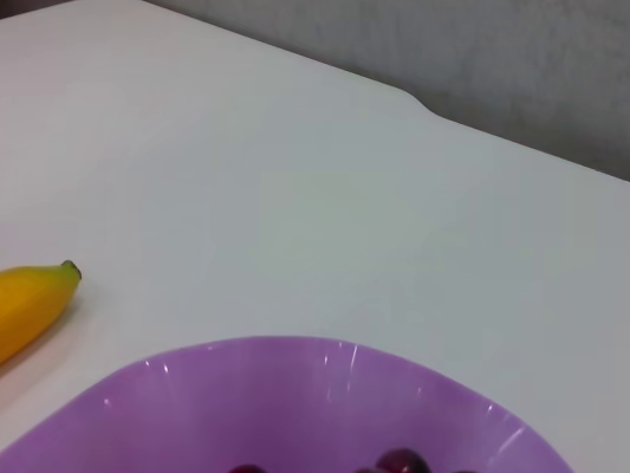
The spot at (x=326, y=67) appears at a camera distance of 67.4 cm.
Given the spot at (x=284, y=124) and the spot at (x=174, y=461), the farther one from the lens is the spot at (x=284, y=124).
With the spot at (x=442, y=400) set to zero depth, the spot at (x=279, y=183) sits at 23.4 cm.
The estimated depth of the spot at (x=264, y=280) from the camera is 40.8 cm.
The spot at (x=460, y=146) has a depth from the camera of 55.8 cm.
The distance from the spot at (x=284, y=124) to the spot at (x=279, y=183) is 9.5 cm.
